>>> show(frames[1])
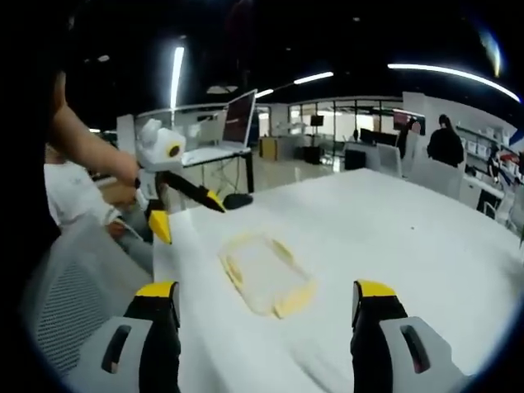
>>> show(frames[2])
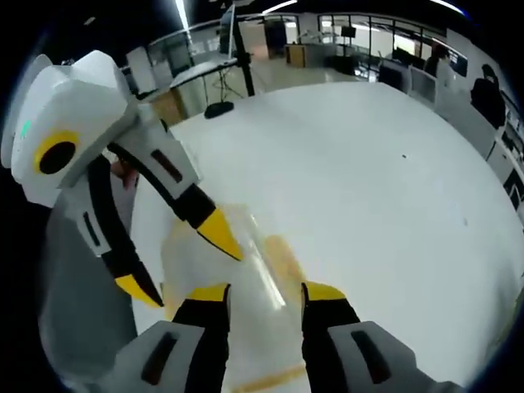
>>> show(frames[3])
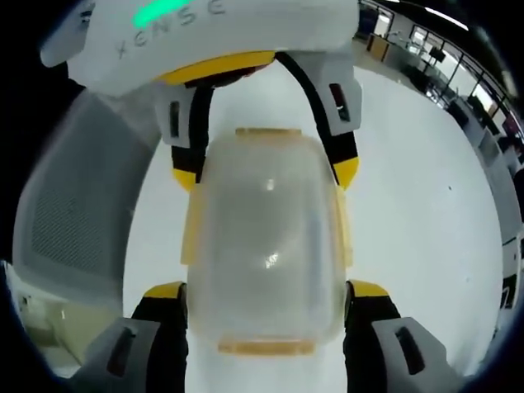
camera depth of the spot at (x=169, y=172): 22 cm
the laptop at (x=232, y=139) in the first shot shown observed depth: 76 cm
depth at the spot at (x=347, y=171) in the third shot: 11 cm
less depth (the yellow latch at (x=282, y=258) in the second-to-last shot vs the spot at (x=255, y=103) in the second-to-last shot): the yellow latch at (x=282, y=258) in the second-to-last shot
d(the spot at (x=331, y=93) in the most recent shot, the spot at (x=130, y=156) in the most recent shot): 29 cm
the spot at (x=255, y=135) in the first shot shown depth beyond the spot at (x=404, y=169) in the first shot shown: 380 cm
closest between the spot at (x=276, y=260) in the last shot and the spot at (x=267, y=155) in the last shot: the spot at (x=276, y=260) in the last shot
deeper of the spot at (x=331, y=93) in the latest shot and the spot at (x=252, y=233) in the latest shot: the spot at (x=252, y=233) in the latest shot
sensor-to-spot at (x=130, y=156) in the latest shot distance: 22 cm
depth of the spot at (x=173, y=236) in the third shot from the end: 39 cm
